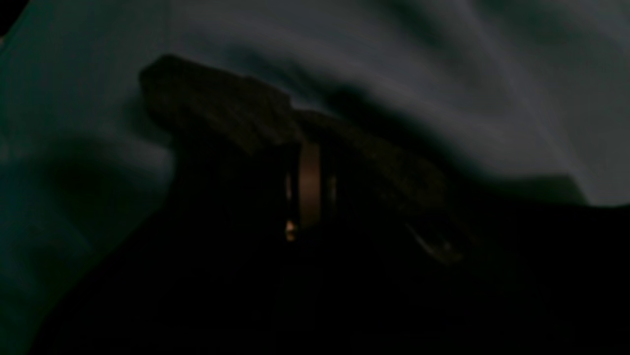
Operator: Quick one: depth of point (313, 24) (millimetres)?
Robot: approximately 138 mm
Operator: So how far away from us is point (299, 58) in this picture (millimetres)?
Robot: approximately 139 mm
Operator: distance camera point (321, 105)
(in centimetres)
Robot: approximately 13.9 cm
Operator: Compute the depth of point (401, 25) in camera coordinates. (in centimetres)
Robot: approximately 13.0 cm
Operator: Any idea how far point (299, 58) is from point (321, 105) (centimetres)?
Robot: approximately 2.7 cm
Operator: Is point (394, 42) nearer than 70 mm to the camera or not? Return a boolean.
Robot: false
